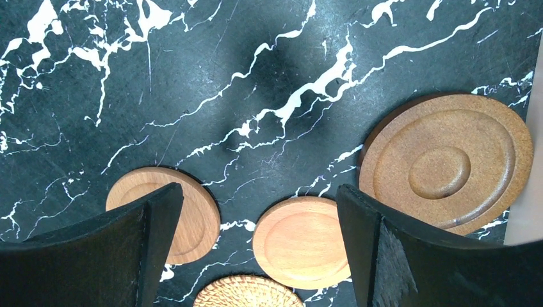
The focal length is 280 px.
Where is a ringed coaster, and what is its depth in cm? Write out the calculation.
Pixel: (447, 156)
Edges: (378, 124), (522, 188)
Size in pixels = √((522 − 378)² + (188 − 124)²) = 158 px
Actual size ≈ 10.7 cm
Distance from the camera = focal length × actual size ÷ size in pixels = 280 × 10.7 ÷ 158 = 19.0 cm
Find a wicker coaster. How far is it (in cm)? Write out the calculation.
Pixel: (236, 291)
Edges: (201, 291), (291, 291)
Size in pixels = 291 − 201 = 90 px
Actual size ≈ 8.1 cm
Distance from the camera = focal length × actual size ÷ size in pixels = 280 × 8.1 ÷ 90 = 25.2 cm
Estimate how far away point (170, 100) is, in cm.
18.5
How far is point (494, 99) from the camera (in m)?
0.16
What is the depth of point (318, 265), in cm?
22.7
